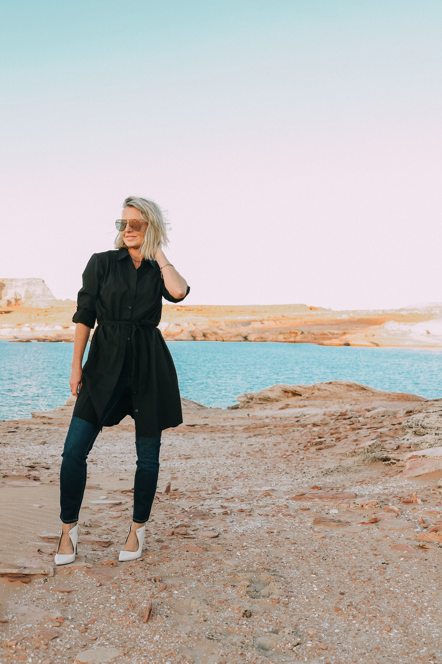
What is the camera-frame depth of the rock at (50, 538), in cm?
309.8
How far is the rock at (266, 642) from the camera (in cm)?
200.4
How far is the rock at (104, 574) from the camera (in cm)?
252.3
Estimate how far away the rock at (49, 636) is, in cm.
193.5
